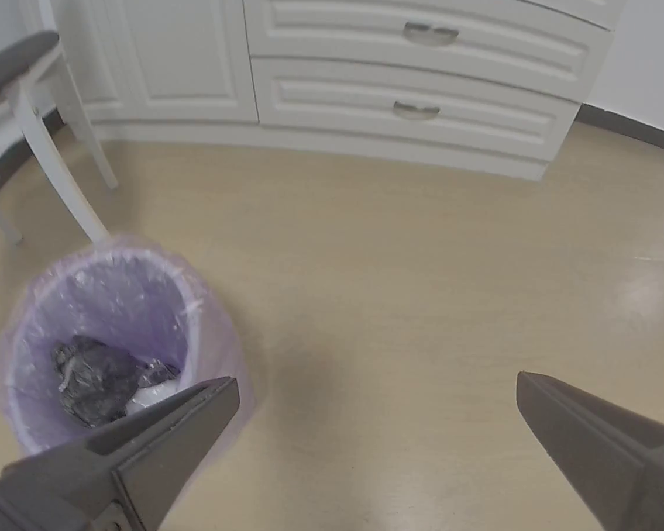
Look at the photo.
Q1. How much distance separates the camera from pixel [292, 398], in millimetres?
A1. It's about 447 millimetres away.

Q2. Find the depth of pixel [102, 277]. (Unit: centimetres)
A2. That's 30.3 centimetres.

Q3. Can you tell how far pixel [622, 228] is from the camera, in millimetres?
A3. Pixel [622, 228] sits about 621 millimetres away.

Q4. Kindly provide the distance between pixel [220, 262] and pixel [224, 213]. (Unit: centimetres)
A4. roughly 13.7 centimetres

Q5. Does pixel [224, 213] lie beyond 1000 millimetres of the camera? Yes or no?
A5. No.

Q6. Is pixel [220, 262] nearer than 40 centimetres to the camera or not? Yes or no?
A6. No.

